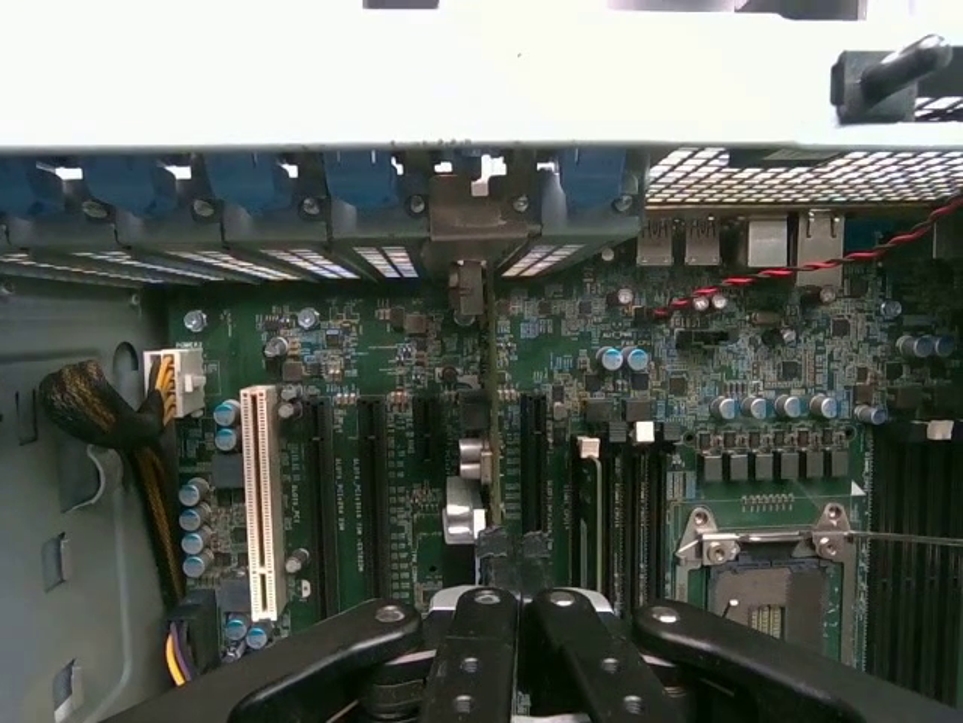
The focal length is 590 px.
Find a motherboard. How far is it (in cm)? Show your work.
Position in the image: (574, 430)
Edge pixels: (179, 439), (874, 448)
Apparent span = √((874 − 179)² + (448 − 439)²) = 695 px
Actual span ≈ 27.5 cm
Distance from the camera = focal length × actual span / apparent span = 590 × 27.5 / 695 = 23.3 cm
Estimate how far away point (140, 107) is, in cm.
7.2
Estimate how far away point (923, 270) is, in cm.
23.5
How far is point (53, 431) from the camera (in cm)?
16.7
